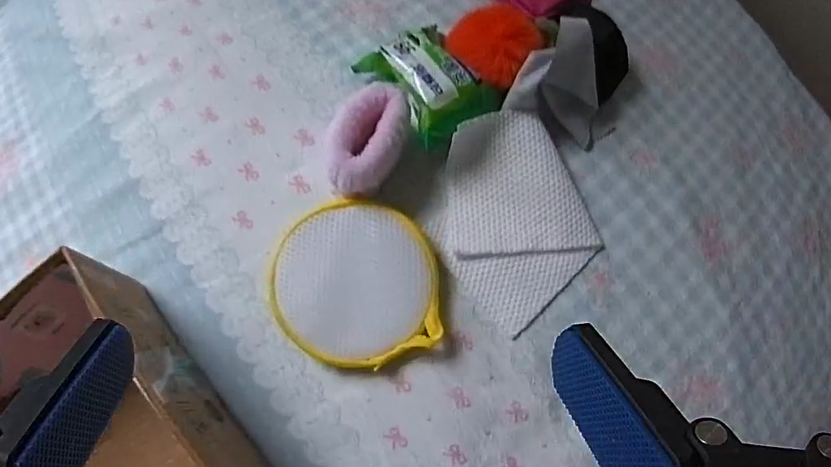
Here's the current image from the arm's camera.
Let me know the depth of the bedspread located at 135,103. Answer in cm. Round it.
about 40 centimeters
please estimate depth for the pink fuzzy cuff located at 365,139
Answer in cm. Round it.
about 32 centimeters
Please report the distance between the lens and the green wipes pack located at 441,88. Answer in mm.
about 319 millimeters
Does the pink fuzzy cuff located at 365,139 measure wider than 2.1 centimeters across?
yes
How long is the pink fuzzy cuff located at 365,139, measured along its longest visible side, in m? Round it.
about 0.08 meters
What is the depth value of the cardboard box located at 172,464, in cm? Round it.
about 28 centimeters
